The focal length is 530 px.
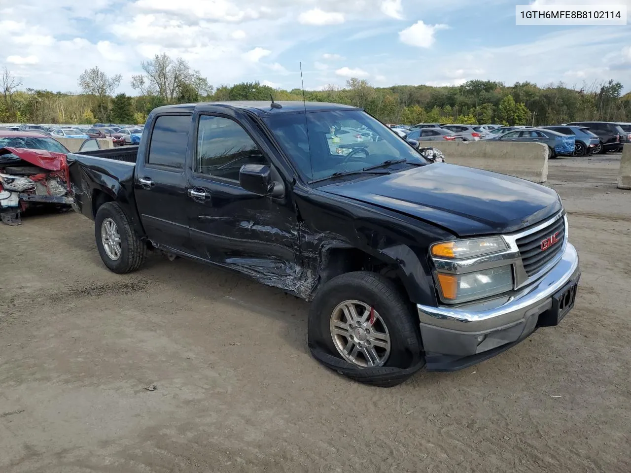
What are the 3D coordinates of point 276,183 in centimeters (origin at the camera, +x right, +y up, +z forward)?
(-30, 40, 403)

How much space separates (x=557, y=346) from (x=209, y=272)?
3.78 m

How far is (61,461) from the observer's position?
2920mm

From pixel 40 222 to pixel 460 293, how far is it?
8.58m

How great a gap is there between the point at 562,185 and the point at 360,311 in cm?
1139

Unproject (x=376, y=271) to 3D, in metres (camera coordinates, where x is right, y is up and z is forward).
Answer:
(0.44, -0.25, 3.84)

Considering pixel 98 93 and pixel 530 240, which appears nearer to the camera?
pixel 530 240

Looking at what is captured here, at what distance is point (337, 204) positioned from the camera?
3.68 m

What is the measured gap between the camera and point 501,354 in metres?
4.07

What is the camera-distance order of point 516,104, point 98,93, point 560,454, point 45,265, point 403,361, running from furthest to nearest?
point 98,93 > point 516,104 > point 45,265 > point 403,361 > point 560,454

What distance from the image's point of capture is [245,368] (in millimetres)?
3961

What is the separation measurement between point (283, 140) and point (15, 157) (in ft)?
23.3

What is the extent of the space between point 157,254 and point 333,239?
4043 mm

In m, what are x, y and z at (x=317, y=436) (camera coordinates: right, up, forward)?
(0.01, -1.17, 3.12)

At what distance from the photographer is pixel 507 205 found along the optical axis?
3566 mm

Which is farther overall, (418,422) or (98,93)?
(98,93)

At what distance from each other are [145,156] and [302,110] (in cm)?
186

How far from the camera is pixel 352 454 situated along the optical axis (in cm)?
295

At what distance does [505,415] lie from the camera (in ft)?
10.8

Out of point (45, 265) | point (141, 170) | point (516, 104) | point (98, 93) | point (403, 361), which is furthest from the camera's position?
point (98, 93)

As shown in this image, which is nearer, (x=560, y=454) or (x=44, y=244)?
(x=560, y=454)

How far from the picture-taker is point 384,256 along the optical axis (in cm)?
340

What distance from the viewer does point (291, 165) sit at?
13.4 feet
